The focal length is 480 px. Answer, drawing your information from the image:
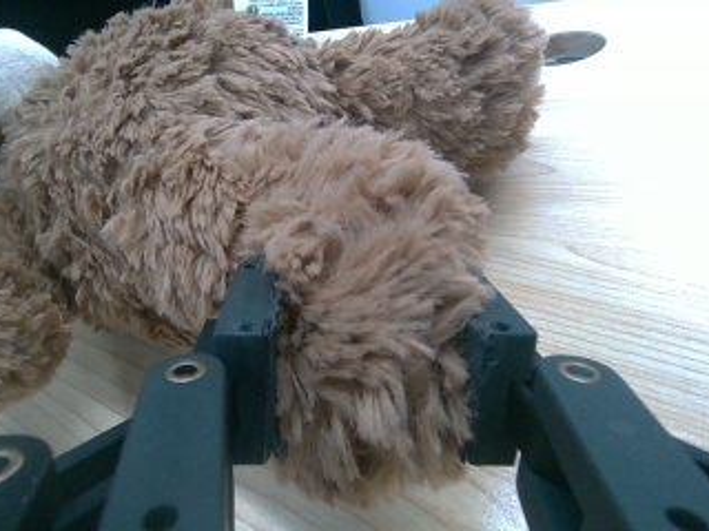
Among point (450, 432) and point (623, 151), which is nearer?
point (450, 432)

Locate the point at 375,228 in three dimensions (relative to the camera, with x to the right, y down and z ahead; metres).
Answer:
(0.004, -0.006, 0.086)

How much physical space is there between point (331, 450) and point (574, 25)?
0.356 metres

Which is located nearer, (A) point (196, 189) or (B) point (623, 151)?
(A) point (196, 189)

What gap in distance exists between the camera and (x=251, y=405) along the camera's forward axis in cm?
7.4

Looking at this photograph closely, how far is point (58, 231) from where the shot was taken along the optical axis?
0.137 m

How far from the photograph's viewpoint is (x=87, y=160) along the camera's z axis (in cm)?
13.5

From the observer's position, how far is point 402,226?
8.6cm

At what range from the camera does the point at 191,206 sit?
4.02 inches

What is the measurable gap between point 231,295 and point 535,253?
0.487 feet

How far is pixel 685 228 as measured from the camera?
18.8 centimetres

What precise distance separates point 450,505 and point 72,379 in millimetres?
169

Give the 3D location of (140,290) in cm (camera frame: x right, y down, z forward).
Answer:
(-5.4, 0.7, 11.8)

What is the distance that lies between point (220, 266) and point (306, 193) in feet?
0.077

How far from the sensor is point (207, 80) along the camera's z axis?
0.141m

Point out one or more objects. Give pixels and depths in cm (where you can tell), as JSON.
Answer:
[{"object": "bear", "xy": [364, 321], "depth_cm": 8.1}, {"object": "white label", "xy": [271, 9]}]

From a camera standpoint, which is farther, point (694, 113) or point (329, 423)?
point (694, 113)

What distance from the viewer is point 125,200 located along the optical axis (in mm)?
115
